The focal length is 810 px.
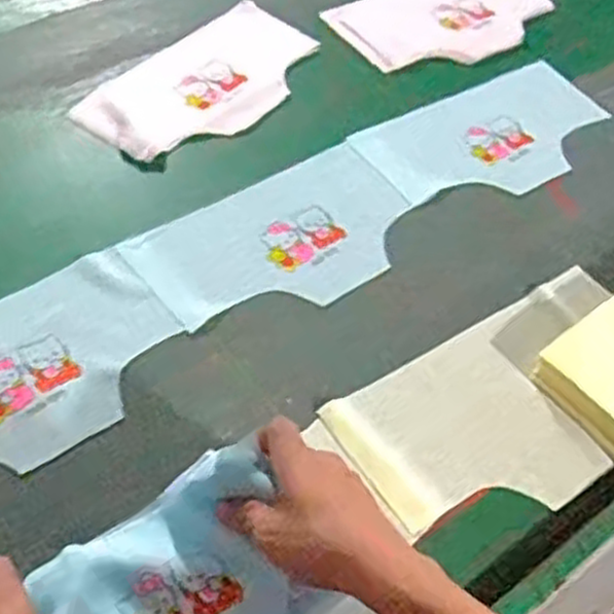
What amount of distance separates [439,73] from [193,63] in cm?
29.0

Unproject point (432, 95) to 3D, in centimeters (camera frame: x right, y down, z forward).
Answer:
(14.3, -24.1, 94.0)

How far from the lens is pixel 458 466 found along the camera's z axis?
64.4 cm

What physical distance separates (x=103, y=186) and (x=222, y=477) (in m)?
0.385

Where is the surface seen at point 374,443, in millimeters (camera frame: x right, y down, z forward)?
(53, 108, 637)

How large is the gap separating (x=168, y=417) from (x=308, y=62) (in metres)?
0.475

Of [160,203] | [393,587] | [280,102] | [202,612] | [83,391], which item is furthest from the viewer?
[280,102]

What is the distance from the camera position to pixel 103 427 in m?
0.619

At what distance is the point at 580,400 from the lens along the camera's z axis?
66.7 cm

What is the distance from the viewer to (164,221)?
2.573 feet

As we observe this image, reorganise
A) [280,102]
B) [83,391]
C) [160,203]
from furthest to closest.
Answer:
[280,102] > [160,203] > [83,391]

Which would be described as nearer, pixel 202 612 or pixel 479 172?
pixel 202 612

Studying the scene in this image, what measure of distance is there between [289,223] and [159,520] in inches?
12.97

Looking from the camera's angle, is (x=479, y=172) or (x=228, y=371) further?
(x=479, y=172)

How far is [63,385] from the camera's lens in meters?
0.633

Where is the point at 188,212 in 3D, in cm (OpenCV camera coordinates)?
(-11.5, -9.2, 79.1)

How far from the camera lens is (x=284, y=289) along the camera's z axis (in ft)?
2.372

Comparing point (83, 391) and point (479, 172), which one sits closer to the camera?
point (83, 391)

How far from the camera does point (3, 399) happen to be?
0.619 meters

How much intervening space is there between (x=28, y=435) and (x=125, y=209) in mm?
266

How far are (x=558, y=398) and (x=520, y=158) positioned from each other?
0.299 metres

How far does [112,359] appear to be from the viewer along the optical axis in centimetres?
65.0

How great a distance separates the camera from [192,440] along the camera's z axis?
619 mm
